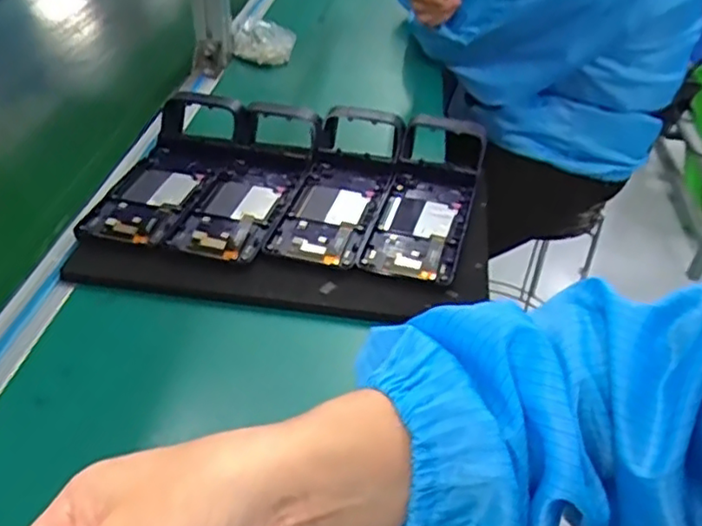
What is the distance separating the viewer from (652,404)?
28.6 centimetres

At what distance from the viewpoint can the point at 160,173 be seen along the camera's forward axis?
0.64m

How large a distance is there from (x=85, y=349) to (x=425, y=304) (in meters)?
0.25

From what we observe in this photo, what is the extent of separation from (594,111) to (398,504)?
0.90 m

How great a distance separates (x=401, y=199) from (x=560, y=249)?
0.74m

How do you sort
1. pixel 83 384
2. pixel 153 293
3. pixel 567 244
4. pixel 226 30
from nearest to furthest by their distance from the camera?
pixel 83 384
pixel 153 293
pixel 226 30
pixel 567 244

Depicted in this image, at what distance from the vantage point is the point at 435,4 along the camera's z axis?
831 mm

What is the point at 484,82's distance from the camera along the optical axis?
0.96 m

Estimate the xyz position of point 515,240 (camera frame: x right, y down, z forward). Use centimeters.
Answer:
(30.7, -4.1, 122.3)

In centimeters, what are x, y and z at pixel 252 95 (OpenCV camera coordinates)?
(-13.9, -23.8, 92.6)

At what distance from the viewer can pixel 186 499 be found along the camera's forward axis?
0.22 meters

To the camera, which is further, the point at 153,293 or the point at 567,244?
the point at 567,244

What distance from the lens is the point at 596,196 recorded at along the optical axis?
1.17 metres

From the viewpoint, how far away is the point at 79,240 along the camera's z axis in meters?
0.56

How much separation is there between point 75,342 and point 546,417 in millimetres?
349

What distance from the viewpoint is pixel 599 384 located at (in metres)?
0.28

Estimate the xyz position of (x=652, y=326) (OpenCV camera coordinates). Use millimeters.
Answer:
(138, 29, 300)

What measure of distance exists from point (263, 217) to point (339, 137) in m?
0.17

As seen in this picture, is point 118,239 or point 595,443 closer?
point 595,443

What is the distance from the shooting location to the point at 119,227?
0.56 meters

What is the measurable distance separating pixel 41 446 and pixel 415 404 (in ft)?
0.91

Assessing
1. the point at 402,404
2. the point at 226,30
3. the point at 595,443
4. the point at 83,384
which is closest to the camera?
the point at 402,404

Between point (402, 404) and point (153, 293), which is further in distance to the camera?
point (153, 293)
